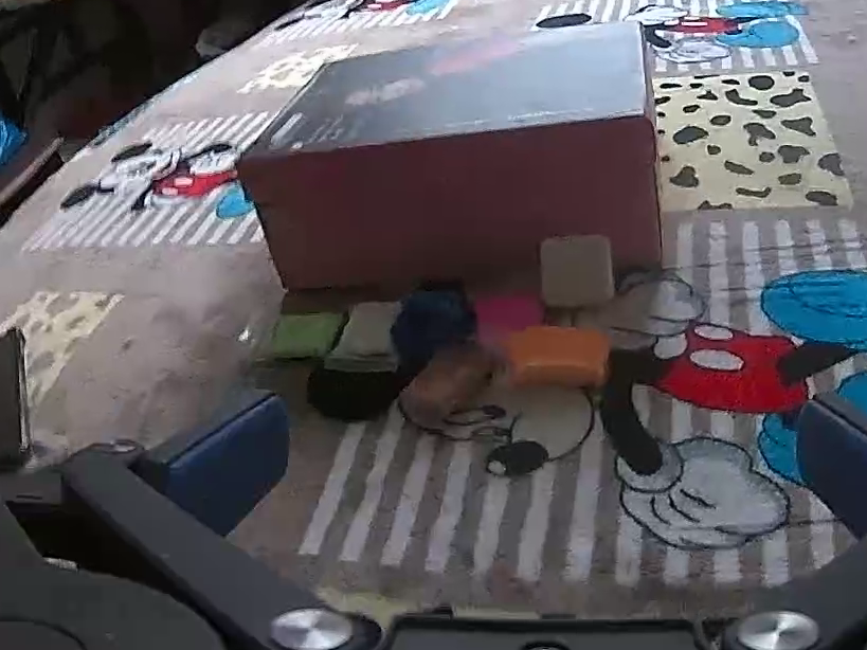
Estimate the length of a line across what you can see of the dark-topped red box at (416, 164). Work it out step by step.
Physical size ≈ 27.9 cm
Endpoints: (241, 180), (656, 143)
Size in the image = √((656 − 241)² + (180 − 143)²) = 417 px
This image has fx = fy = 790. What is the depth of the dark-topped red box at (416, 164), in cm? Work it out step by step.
Distance = focal length × physical size ÷ size in the image = 790 × 27.9 ÷ 417 = 52.9 cm
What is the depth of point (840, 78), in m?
0.740
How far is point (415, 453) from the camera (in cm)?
42.2
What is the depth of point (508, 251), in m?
0.524
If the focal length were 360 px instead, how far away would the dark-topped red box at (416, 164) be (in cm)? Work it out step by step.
Distance = focal length × physical size ÷ size in the image = 360 × 27.9 ÷ 417 = 24.1 cm
